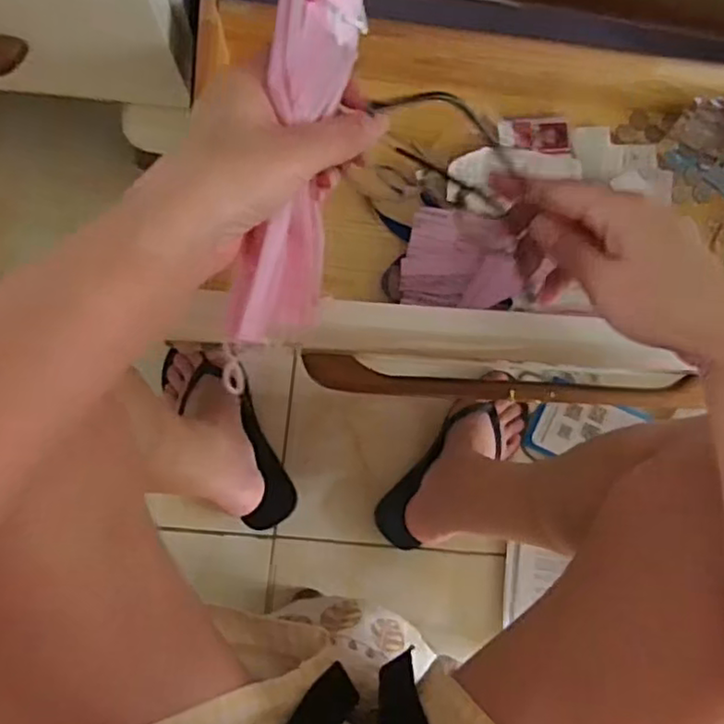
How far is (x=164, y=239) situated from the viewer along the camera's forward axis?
0.28m

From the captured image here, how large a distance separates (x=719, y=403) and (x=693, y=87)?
0.38m

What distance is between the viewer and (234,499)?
0.67 meters

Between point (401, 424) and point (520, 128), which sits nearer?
point (520, 128)

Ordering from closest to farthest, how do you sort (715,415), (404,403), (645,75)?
(715,415), (645,75), (404,403)

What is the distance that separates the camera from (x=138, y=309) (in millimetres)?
289

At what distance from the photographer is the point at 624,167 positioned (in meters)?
0.60

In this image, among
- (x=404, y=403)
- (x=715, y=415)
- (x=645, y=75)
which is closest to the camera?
(x=715, y=415)

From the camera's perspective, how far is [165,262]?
288 mm

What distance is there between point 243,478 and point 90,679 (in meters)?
0.33

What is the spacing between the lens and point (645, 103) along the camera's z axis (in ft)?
1.92

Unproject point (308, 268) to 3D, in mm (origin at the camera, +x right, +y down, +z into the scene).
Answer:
(-27, -51, 355)

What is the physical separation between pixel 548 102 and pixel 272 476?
491 millimetres

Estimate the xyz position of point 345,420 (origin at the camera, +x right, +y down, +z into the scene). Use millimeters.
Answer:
(-17, 71, 815)

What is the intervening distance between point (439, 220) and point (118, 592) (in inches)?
14.43

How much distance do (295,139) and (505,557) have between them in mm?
613

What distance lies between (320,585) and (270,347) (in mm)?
286

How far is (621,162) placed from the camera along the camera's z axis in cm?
60.3

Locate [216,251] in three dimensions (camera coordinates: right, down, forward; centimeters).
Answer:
(-6.5, -5.1, 30.4)

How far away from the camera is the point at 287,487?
773mm

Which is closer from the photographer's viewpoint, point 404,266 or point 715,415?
point 715,415

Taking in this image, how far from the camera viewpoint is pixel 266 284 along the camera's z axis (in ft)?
1.07

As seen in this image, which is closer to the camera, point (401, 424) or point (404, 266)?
point (404, 266)
